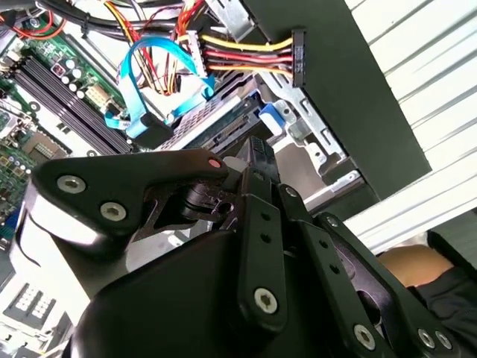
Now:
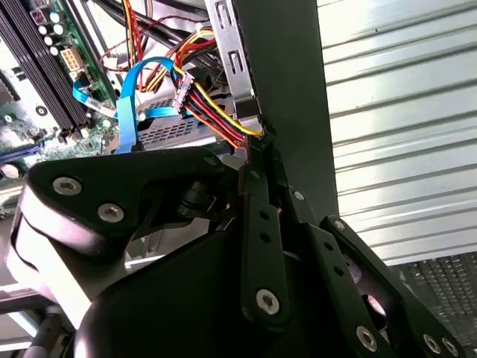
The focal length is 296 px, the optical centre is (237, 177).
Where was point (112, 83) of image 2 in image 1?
hidden
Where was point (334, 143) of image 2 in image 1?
[384, 72]
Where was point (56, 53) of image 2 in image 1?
[82, 95]
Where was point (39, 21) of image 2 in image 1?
[60, 73]
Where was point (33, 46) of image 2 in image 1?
[64, 98]
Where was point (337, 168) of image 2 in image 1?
[397, 100]
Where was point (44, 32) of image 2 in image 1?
[67, 81]
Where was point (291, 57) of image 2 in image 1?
out of view
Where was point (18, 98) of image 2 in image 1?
[70, 151]
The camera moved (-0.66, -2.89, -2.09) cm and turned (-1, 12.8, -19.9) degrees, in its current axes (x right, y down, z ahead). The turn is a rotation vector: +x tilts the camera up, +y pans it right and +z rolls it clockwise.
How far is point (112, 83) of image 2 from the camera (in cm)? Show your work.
Same point in image 1: hidden, so can't triangulate
Depth ~ 31.0 cm
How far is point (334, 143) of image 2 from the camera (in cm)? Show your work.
Same point in image 1: (384, 72)
Lens distortion: small
Without the rotation = (384, 72) rotated by (1, -12.8, 19.9) degrees = (335, 117)
Disparity in y = 117 - 143 = -26 px
Pixels from centre = 117 - 177 = -60 px
Depth = (focal length * move down - pixels from centre * move ahead) / disparity = (296 * (-2.89) - (-60) * (-2.09)) / (-26) = (-855.44 - 125.4) / (-26) = -980.84 / (-26) = 37.7 cm
